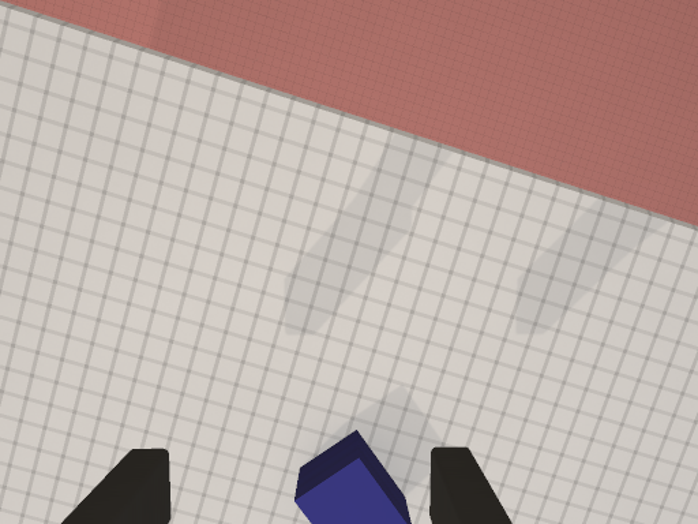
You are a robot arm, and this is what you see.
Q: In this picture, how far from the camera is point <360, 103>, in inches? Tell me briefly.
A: I'd say 33.4 inches.
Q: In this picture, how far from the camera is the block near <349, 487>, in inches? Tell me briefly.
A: I'd say 4.9 inches.
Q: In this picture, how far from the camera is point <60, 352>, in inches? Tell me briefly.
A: I'd say 5.4 inches.
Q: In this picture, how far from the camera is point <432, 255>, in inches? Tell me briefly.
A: I'd say 5.3 inches.
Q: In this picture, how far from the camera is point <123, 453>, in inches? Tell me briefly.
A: I'd say 5.5 inches.
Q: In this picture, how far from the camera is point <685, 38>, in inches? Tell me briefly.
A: I'd say 33.4 inches.
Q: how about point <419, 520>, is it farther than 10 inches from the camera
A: No.
